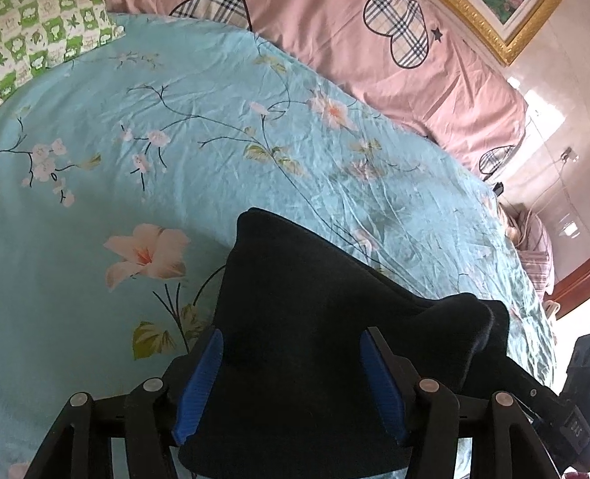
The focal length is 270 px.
**Question:** In this picture, how far from the camera is point 489,288? Give it in cm.
**Answer:** 38.9 centimeters

**Question:** Say the depth of point 288,169. Give it in cm.
**Answer:** 31.7 centimeters

**Question:** please estimate depth for point 476,207
Give it in cm.
**Answer:** 59.0 centimeters

**Question:** From point 137,267, how far is point 476,207? Give it in cm.
**Answer:** 72.2 centimeters

**Question:** Report the depth value at point 125,285. Give it in cm.
**Answer:** 15.8 centimeters

**Question:** Tell me the distance from the viewpoint to point 341,229. Give it in cm.
**Answer:** 30.7 centimeters

**Question:** Which is closer to the camera if you compare point 137,267 and point 515,263?
**Answer:** point 137,267

